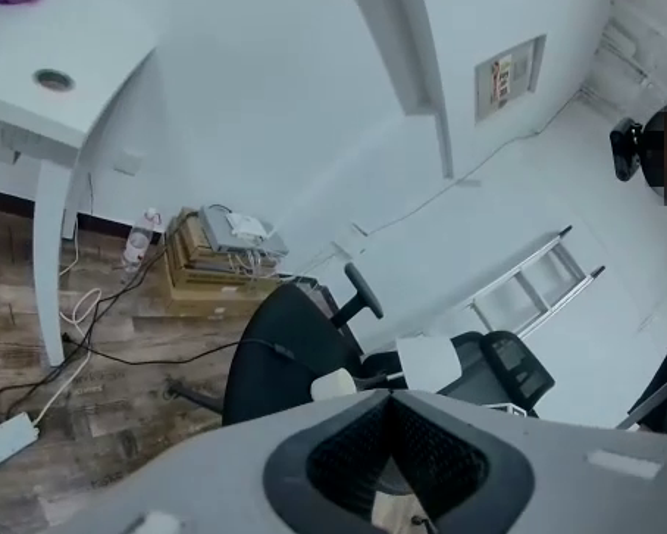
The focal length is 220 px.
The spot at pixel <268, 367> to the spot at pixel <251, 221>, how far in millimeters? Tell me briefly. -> roughly 756 mm
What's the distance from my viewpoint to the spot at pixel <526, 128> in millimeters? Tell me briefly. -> Looks like 1173 mm.
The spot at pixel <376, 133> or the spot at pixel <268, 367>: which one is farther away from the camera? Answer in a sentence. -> The spot at pixel <376, 133> lies farther out.
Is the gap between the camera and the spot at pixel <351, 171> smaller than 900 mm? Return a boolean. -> False
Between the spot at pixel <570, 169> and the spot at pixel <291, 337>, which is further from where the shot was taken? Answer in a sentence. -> The spot at pixel <570, 169> lies farther out.
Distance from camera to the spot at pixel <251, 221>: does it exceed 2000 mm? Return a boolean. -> False
